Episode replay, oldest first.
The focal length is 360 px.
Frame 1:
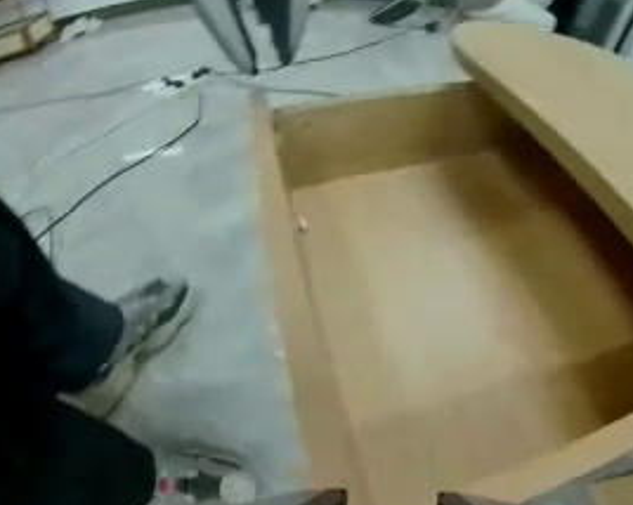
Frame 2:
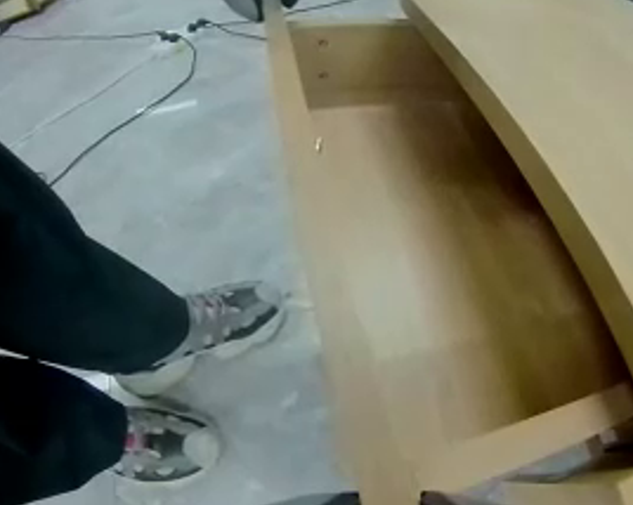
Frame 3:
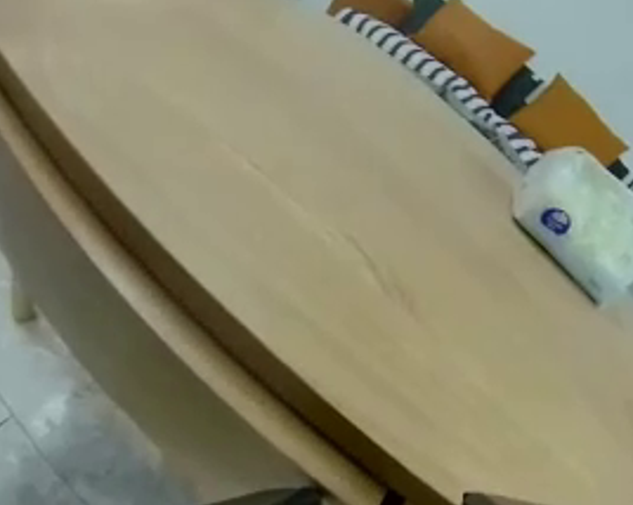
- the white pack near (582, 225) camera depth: 9.8 inches.
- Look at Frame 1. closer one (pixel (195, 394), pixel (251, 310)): Pixel (195, 394).
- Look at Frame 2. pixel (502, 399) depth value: 6.0 inches.
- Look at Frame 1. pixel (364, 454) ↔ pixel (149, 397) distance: 18.7 inches.
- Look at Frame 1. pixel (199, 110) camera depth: 45.0 inches.
